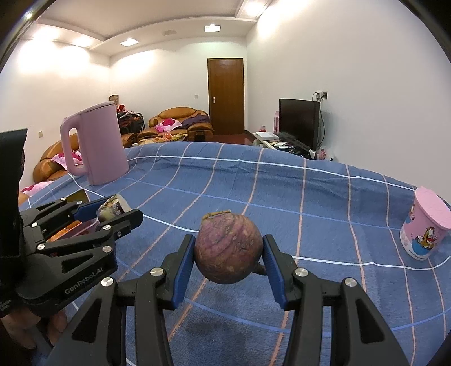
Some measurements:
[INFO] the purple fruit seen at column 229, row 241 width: 4.1 centimetres
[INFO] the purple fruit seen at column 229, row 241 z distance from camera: 9.6 centimetres
